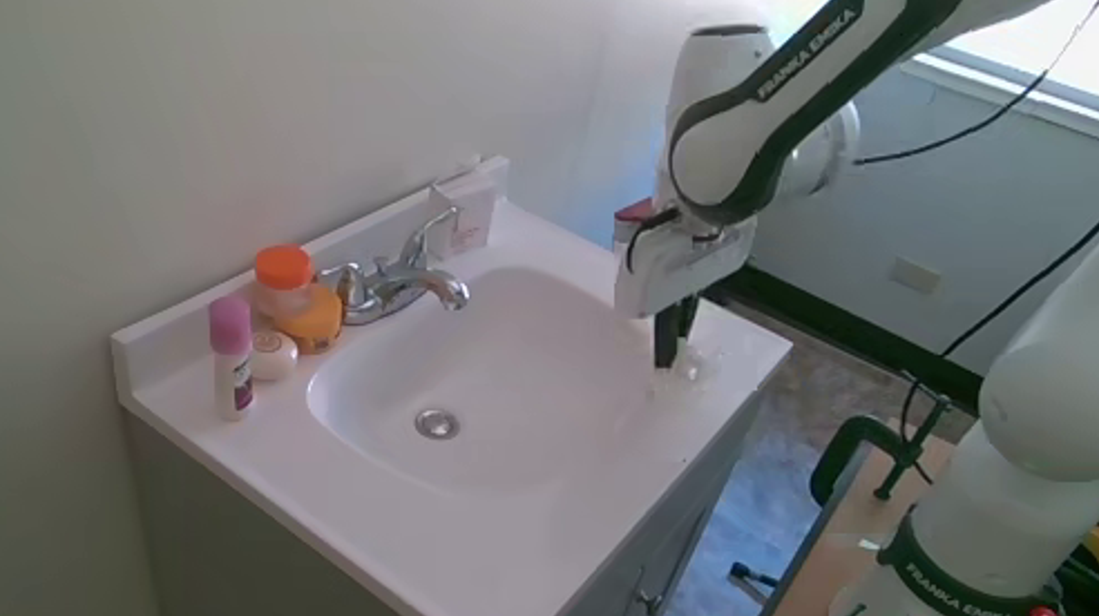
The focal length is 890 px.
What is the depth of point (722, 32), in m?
0.756
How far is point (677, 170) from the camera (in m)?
0.720
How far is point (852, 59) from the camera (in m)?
0.606
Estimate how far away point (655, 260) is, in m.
0.827
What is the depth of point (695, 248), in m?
0.877
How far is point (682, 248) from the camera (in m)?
0.853
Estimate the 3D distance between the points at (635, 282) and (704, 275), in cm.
10.9
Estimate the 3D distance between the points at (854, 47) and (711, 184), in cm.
13.6
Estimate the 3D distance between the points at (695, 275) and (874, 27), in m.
0.327
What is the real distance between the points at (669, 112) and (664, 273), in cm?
14.6
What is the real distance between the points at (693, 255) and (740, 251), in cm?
9.2
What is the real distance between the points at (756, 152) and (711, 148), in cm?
3.5
